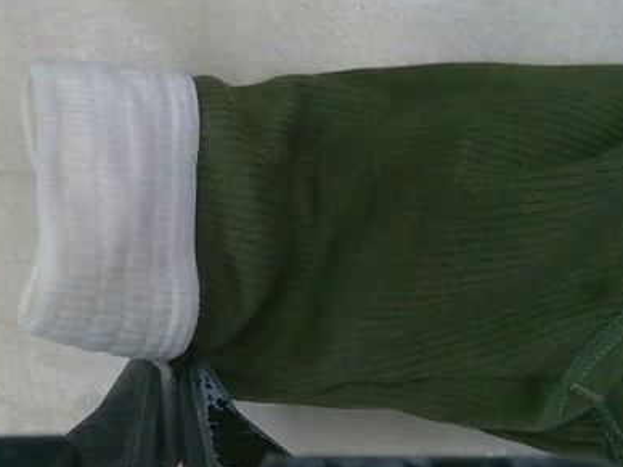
How far is the spot at (121, 296) from where the picture was taken? 5.3in
Work out how far the spot at (220, 230) is from the camera's viewpoint. 5.6in
How far into the scene is the spot at (354, 247), counting from the camera? 6.0in
the spot at (45, 316) vs the spot at (262, 385), which is further away the spot at (262, 385)
What's the as-the-crow-flies distance from the spot at (354, 247) to the spot at (262, 385)? 1.4in
From this vantage point, how far off is the spot at (161, 227)? 5.4in
How much distance separates the camera from the spot at (232, 117)? 5.7in
Can you measure the spot at (45, 316) to the spot at (161, 227)? 1.2in
